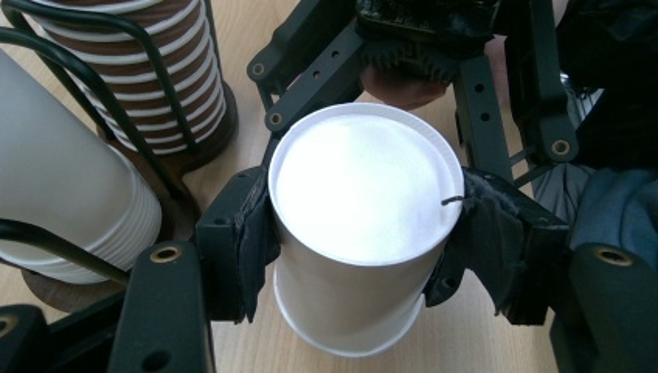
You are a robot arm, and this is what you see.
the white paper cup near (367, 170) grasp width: 4.8 cm
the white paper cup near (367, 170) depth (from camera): 9.8 cm
